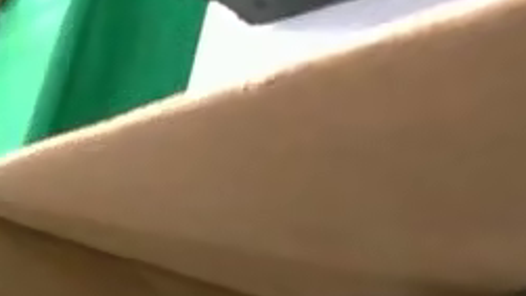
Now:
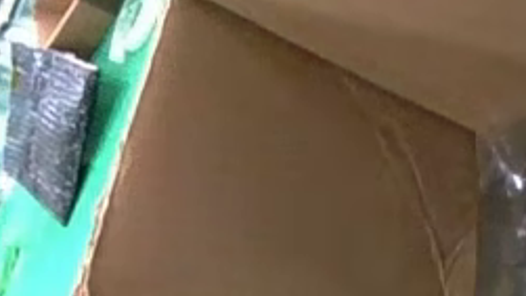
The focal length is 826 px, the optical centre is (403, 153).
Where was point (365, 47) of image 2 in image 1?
[169, 251]
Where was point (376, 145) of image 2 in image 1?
out of view
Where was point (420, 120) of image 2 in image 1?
out of view
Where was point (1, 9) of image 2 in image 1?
out of view
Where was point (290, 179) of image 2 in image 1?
out of view
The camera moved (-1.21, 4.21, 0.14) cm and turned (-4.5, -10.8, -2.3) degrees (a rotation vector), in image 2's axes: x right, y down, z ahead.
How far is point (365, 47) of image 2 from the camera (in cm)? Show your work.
In image 1: (169, 251)
Lens distortion: small
With the camera's turn undone = (169, 251) rotated by (4.5, 10.8, 2.3) degrees = (329, 177)
Shift in y = 177 − 47 = 130 px
Pixels from centre = 177 − 153 = 24 px
Depth = (focal length × move down − pixels from centre × move ahead) / shift = (826 × 4.21 − 24 × 0.14) / 130 = (3477.46 − 3.36) / 130 = 3474.1 / 130 = 26.7 cm
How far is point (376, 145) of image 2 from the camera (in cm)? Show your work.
In image 1: out of view, so can't triangulate
Depth by eye ≈ 29.2 cm
